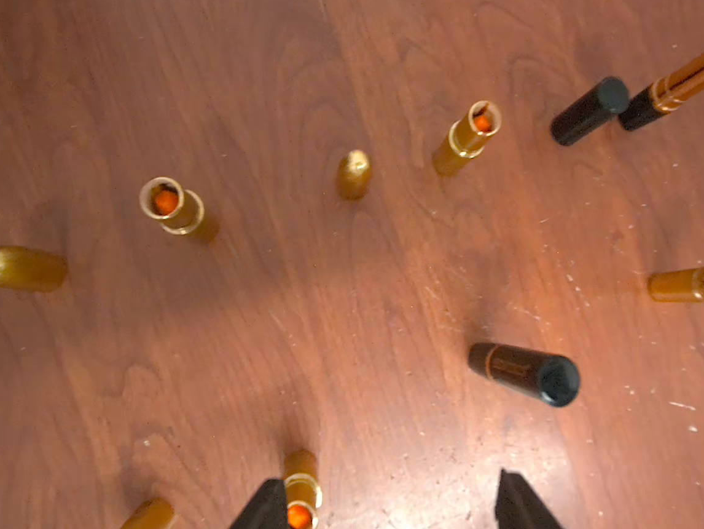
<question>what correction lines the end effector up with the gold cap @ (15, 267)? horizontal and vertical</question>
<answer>left by 6.6 inches, up by 0.1 inches</answer>
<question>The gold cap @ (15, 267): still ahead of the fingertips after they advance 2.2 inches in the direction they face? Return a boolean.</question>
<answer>true</answer>
